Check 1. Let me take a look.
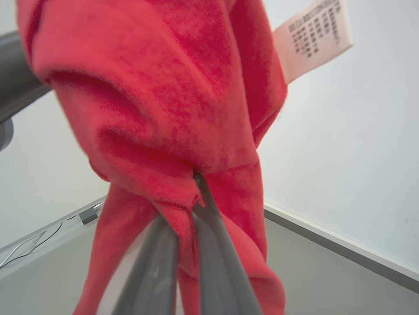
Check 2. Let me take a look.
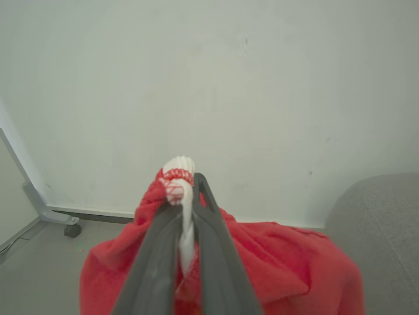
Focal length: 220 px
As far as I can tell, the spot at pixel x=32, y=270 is 26.7in from the camera.
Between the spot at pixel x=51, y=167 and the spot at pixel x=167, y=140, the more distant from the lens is the spot at pixel x=51, y=167.
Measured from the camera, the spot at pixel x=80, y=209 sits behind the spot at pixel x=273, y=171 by 11.0in.
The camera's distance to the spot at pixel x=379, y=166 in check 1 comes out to 18.1in.
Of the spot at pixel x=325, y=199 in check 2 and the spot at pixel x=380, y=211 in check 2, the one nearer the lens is the spot at pixel x=380, y=211 in check 2.
